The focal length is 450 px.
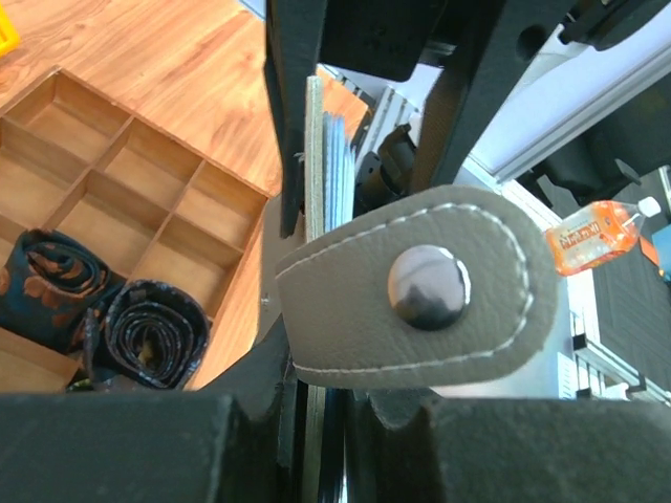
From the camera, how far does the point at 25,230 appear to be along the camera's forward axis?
367 millimetres

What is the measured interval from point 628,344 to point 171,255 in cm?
304.4

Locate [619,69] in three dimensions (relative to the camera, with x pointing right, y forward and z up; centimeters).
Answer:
(46.2, 74.1, 29.6)

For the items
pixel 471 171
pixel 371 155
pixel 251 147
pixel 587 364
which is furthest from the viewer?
pixel 471 171

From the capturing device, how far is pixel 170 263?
1.517 ft

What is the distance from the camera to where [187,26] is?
0.646 meters

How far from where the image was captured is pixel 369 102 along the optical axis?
85.6 centimetres

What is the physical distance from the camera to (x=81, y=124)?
47.8 cm

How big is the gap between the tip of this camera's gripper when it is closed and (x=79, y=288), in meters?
0.276

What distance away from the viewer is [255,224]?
1.723 feet

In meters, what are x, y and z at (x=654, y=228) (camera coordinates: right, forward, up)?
(2.758, 3.923, 0.194)

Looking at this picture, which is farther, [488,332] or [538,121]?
[538,121]

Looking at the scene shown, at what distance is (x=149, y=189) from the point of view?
1.601ft

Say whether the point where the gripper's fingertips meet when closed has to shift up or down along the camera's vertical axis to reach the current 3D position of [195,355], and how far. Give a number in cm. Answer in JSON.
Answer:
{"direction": "down", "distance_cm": 6.6}

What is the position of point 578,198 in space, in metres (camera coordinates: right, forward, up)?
(1.256, 2.356, 0.274)

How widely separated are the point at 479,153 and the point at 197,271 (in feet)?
2.170

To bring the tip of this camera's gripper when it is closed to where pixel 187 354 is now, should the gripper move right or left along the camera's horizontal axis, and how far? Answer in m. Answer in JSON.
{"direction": "left", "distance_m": 0.123}

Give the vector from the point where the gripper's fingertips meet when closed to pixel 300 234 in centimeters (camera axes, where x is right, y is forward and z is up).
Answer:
(-0.8, 0.2, 2.6)

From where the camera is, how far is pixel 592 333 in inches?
34.20

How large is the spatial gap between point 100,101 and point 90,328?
0.884ft

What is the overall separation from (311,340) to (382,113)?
80.4cm

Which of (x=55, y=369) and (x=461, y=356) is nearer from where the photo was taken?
(x=461, y=356)

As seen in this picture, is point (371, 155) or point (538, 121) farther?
point (538, 121)

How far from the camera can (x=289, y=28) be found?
0.128m

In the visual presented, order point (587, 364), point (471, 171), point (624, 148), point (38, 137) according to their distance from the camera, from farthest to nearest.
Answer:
point (624, 148)
point (471, 171)
point (587, 364)
point (38, 137)

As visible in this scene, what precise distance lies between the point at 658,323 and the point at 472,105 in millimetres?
3744

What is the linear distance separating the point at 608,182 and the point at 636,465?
260.8 centimetres
